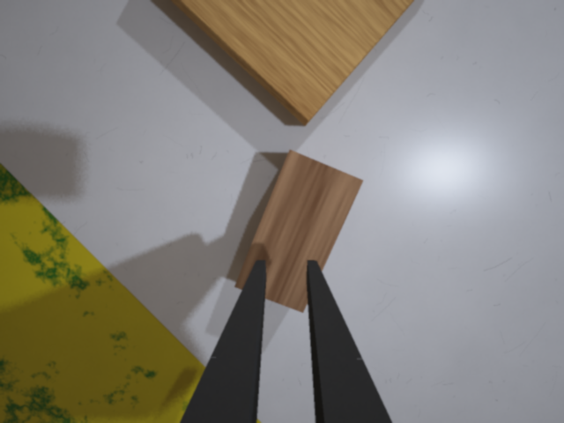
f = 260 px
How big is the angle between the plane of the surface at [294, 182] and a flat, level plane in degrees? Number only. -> 0
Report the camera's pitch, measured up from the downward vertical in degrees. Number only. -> 9
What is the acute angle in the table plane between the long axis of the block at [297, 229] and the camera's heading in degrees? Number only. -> 23
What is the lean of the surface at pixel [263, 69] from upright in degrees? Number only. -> 89
